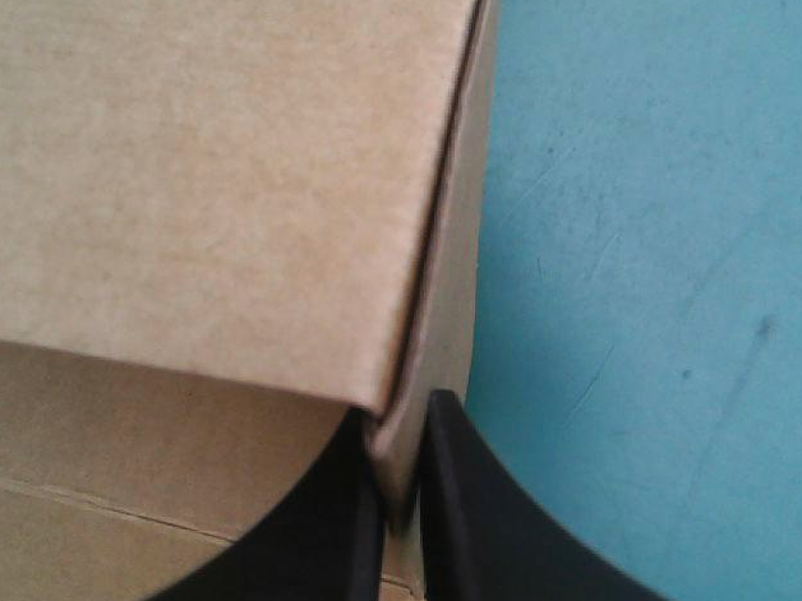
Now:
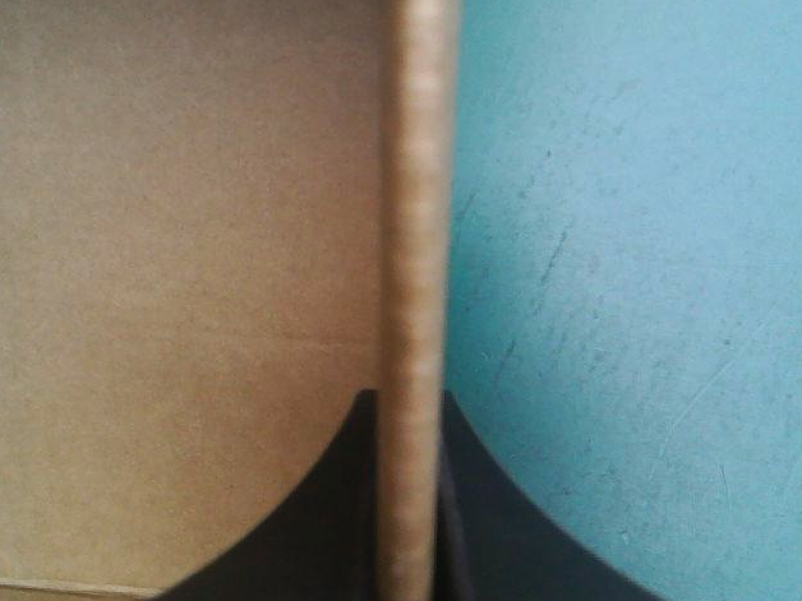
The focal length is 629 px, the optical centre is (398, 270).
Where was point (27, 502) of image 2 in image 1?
out of view
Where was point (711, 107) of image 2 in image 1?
out of view
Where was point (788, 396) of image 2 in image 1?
[600, 193]
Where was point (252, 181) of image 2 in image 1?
out of view
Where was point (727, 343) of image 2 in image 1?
[550, 148]
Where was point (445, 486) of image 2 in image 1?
on the gripper
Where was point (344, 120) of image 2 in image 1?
out of view
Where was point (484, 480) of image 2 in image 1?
on the gripper
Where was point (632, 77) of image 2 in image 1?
out of view
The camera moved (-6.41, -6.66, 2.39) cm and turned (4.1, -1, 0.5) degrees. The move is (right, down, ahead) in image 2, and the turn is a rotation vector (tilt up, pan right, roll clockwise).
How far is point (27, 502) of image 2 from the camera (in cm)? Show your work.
In image 1: out of view, so can't triangulate
Depth by eye ≈ 18.2 cm
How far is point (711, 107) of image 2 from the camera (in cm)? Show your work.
In image 1: out of view, so can't triangulate
Depth by eye ≈ 28.3 cm
